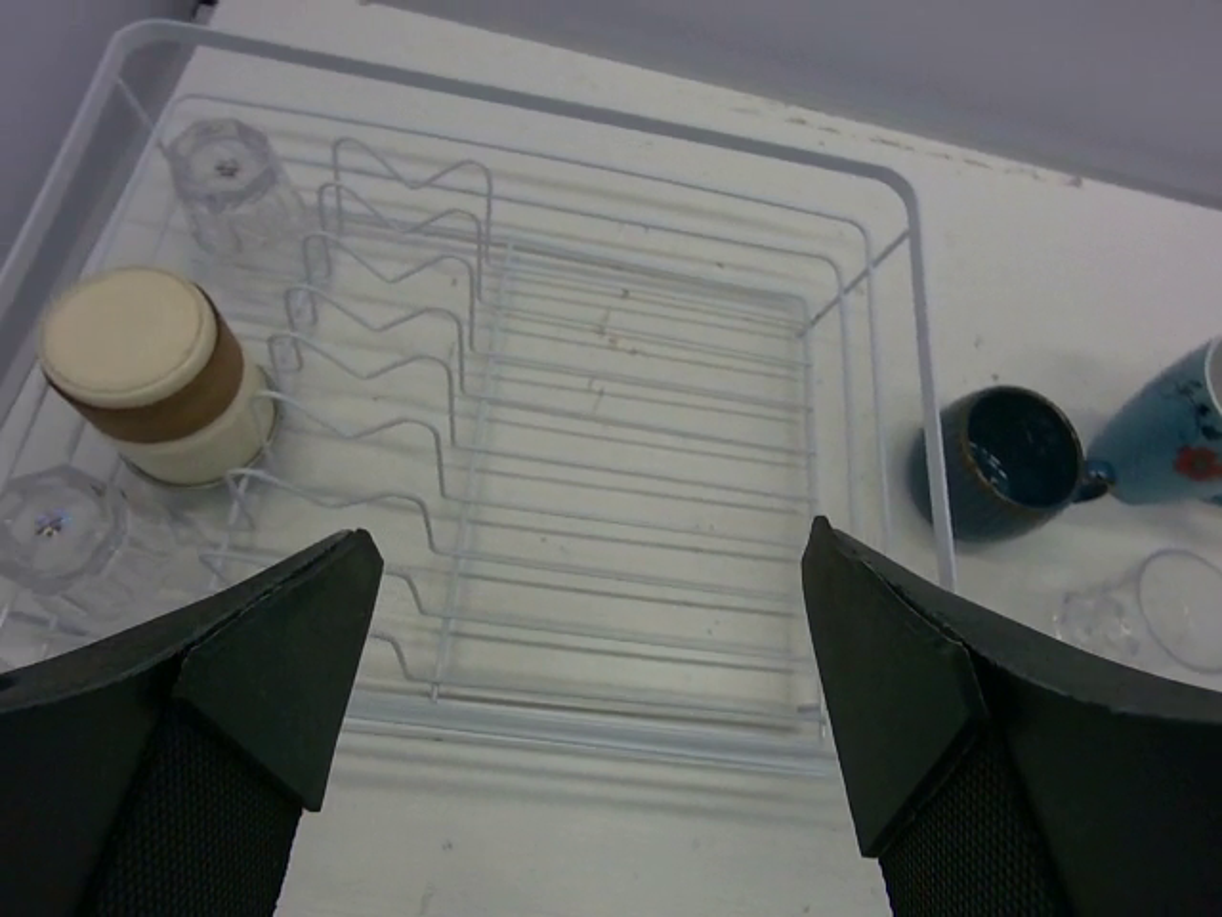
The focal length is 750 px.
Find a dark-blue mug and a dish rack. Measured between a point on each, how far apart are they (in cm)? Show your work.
Dark-blue mug: at (1016, 467), depth ~ 44.0 cm
Dish rack: at (587, 381), depth ~ 44.5 cm
Offset in the image plane ~ 26.1 cm
Depth offset = 44.5 - 44.0 = 0.5 cm
Distance = sqrt(offset in the image plane**2 + depth offset**2) = sqrt(26.1**2 + 0.5**2) = 26.1 cm
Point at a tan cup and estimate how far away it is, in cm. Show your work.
Location: (138, 348)
Edge pixels: (103, 432), (220, 315)
Apparent size = sqrt((220 - 103)**2 + (432 - 315)**2) = 165 px
Actual size ~ 6.7 cm
Distance from the camera = focal length * actual size / apparent size = 750 * 6.7 / 165 = 30.5 cm
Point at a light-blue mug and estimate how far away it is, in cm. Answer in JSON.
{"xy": [1156, 453], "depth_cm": 42.8}
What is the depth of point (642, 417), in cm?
44.3
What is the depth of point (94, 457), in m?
0.379
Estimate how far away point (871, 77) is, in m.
0.568
